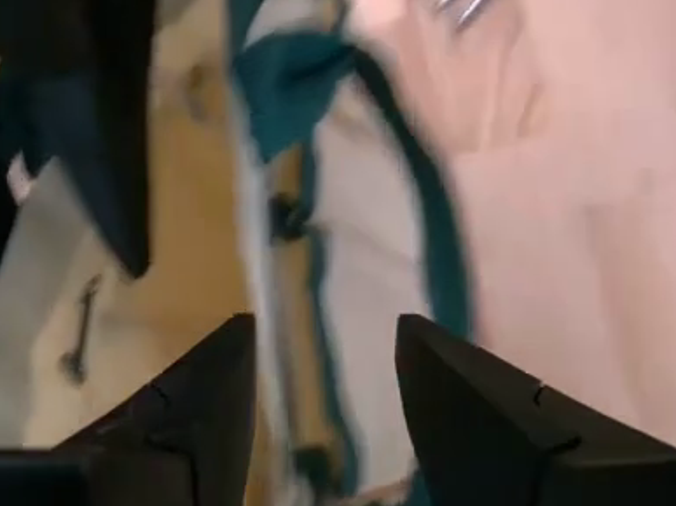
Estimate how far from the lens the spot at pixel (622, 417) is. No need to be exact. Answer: 23 cm
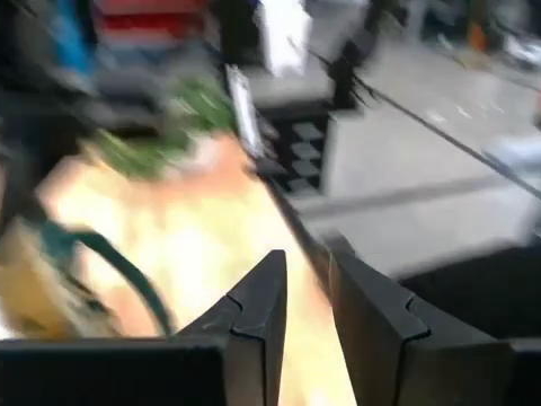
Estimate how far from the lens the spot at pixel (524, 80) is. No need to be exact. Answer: 346 cm
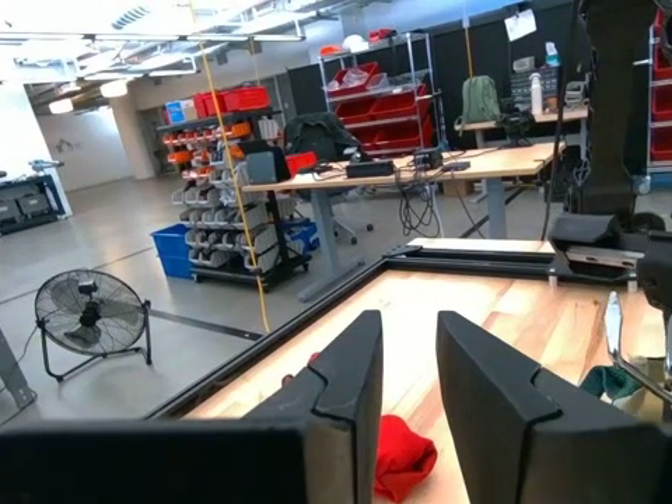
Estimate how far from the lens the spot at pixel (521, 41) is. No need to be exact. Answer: 452 cm
